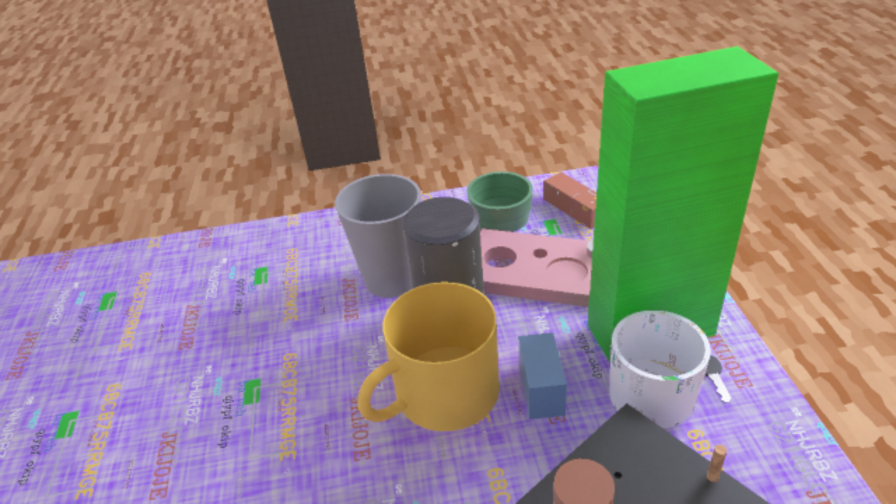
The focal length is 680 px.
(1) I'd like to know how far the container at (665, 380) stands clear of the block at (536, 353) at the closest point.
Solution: 0.039 m.
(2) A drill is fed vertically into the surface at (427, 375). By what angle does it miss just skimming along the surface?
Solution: 0°.
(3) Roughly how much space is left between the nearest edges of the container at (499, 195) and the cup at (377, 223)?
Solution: 0.083 m.
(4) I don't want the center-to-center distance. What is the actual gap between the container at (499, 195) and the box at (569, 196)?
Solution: 0.022 m.
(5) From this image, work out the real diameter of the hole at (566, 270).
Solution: 0.041 m.
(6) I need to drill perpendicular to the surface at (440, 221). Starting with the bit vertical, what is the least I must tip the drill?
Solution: 0°.
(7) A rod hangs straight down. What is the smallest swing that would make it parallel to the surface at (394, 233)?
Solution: 7°.
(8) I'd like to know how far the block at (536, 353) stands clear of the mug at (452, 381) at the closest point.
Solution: 0.019 m.
